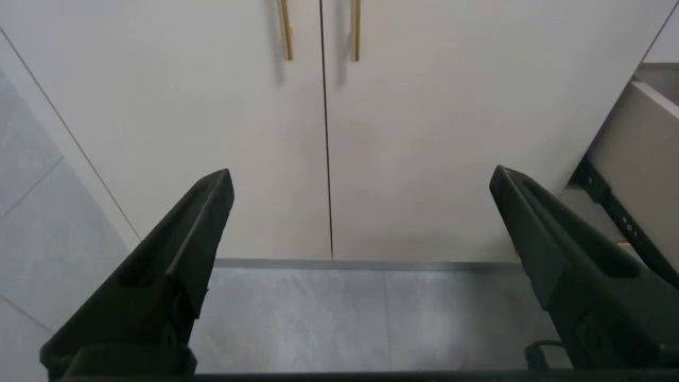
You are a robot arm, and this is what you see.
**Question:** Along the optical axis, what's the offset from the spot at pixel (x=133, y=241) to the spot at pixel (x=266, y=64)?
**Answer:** roughly -25.3 cm

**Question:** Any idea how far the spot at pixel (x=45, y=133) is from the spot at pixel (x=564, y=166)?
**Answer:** roughly 74.7 cm

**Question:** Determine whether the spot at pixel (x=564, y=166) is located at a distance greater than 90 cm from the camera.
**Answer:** no

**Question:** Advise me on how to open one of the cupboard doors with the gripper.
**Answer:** Grip the door's upright handle firmly and pull it slowly outwards, keeping the path of the door clear.

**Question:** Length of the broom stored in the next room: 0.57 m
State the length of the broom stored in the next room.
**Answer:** 0.57 m

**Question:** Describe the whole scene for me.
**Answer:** A pair of pale, closed cupboard doors with slim metallic handles faces the camera, above a tiled grey floor. Two dark gripper fingers reach in from the left and right, and what looks like an open drawer is at the right edge.

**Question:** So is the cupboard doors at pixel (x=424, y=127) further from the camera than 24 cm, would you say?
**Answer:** yes

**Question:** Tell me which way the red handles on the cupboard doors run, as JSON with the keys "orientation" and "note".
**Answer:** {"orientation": "vertical", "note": "The handles are gold-coloured, not red."}

